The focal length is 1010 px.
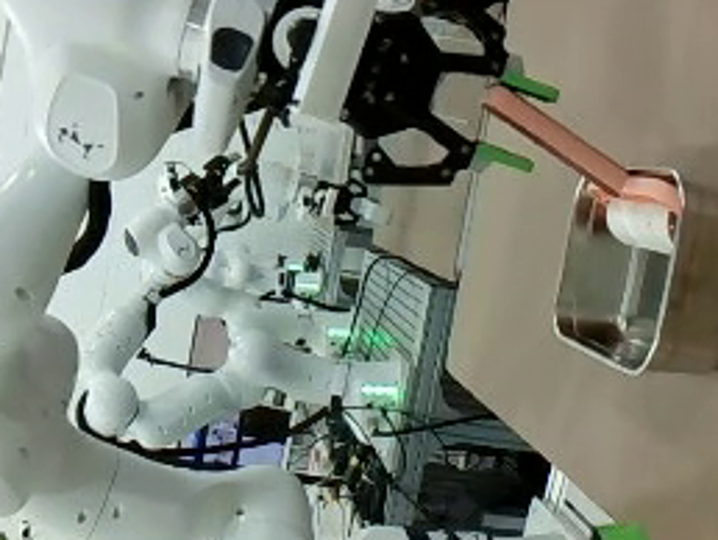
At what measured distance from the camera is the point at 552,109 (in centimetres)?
99.8

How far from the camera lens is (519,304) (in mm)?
1009

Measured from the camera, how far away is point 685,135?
2.281ft

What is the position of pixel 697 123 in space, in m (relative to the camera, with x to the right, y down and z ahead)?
(0.238, -0.103, 0.681)

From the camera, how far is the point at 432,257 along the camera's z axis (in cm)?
224.4

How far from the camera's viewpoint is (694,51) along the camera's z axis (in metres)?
0.699

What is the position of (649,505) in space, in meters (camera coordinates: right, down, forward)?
(0.198, 0.158, 0.654)

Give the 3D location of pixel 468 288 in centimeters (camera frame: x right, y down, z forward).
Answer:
(13.2, 2.1, 120.2)

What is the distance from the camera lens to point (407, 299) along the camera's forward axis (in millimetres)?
2367

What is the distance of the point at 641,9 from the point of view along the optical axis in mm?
802

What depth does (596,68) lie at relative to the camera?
35.27 inches

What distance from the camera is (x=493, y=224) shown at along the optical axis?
114.6 centimetres

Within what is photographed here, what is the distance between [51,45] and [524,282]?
55.7 cm
